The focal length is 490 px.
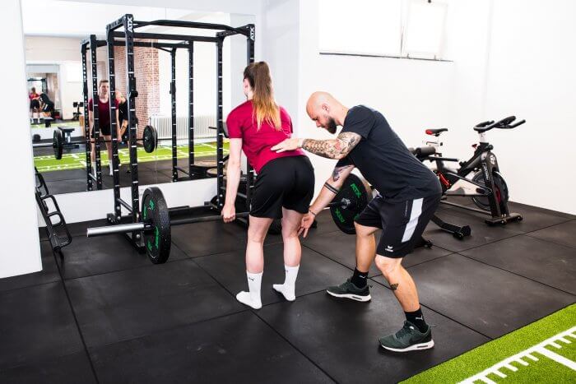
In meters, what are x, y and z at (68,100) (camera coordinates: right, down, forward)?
(-1.77, -0.74, 3.94)

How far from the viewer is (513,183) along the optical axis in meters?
5.06

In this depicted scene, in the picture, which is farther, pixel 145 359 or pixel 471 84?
pixel 471 84

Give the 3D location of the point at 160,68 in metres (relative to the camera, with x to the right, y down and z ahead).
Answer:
(-1.12, -1.08, 4.25)

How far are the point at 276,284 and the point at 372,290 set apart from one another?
0.56 metres

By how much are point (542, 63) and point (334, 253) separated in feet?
9.67

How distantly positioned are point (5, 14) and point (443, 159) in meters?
3.37

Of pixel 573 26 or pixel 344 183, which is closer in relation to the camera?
pixel 344 183

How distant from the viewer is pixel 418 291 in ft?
9.23

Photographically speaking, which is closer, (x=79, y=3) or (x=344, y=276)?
(x=344, y=276)

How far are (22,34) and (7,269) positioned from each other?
1.38 metres

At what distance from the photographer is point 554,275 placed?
3.10 metres

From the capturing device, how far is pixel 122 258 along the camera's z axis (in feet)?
10.8

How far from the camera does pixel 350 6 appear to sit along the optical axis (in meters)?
4.80

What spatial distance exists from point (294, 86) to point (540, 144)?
2.49m

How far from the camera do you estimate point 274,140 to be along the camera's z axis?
7.45 feet

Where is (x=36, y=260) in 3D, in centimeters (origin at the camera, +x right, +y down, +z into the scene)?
(-156, 42, 301)

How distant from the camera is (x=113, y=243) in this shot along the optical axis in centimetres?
360

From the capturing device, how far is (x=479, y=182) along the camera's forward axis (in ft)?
14.8

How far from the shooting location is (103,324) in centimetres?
240

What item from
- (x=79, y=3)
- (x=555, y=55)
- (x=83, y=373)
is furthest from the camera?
(x=555, y=55)

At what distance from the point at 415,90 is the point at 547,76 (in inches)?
48.6

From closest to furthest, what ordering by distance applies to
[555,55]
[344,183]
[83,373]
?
[83,373], [344,183], [555,55]
